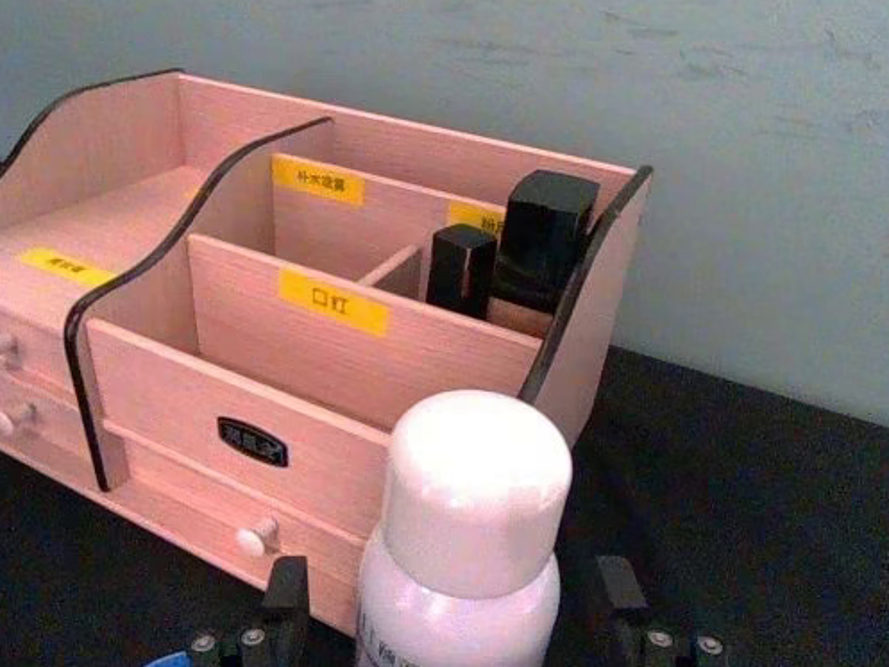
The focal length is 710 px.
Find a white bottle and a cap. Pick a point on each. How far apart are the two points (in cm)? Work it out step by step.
White bottle: at (460, 587), depth: about 13.3 cm
Cap: at (480, 471), depth: about 12.7 cm
Difference in the image plane: about 2.3 cm
Depth difference = 13.3 - 12.7 = 0.6 cm
Distance = sqrt(difference in the image plane^2 + depth difference^2) = sqrt(2.3^2 + 0.6^2) = 2.4 cm
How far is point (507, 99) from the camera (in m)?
0.42
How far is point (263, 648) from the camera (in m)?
0.13
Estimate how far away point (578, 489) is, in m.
0.33
